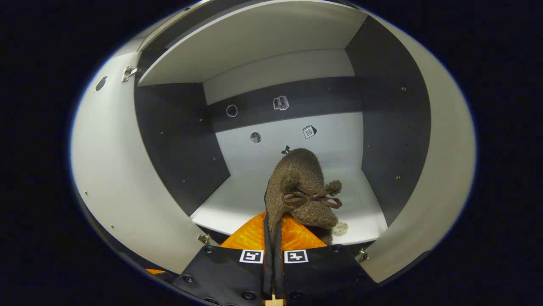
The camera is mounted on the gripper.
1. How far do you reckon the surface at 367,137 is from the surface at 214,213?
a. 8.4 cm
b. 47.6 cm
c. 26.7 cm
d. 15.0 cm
b. 47.6 cm
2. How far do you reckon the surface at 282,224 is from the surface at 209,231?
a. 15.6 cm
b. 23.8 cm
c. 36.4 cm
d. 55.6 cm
c. 36.4 cm
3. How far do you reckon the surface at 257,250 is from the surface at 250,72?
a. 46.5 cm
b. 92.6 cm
a. 46.5 cm
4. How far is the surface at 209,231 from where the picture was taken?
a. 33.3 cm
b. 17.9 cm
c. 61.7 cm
a. 33.3 cm
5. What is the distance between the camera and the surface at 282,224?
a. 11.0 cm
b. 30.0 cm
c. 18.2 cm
a. 11.0 cm
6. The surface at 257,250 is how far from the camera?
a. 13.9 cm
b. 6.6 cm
b. 6.6 cm
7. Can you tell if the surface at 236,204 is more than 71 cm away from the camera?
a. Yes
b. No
b. No
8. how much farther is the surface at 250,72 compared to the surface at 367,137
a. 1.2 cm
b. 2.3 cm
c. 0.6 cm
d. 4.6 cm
d. 4.6 cm
